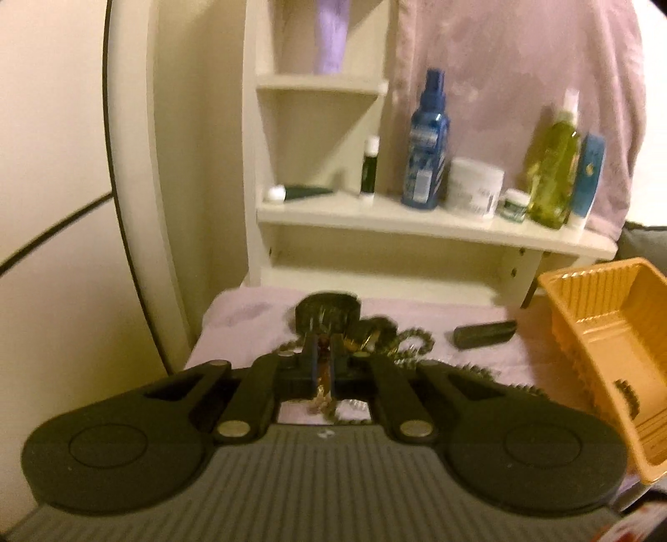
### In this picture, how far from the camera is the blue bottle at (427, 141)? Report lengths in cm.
About 27.9 cm from the camera.

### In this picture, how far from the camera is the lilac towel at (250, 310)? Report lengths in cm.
About 30.4 cm from the camera.

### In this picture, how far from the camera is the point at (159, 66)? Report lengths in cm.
About 28.9 cm from the camera.

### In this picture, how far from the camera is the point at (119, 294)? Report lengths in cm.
About 37.1 cm from the camera.

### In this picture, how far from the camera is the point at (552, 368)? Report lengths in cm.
About 24.4 cm from the camera.

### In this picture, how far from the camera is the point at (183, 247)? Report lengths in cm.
About 42.9 cm from the camera.

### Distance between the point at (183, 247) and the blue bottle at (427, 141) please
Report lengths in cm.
Somewhere around 36.1 cm.

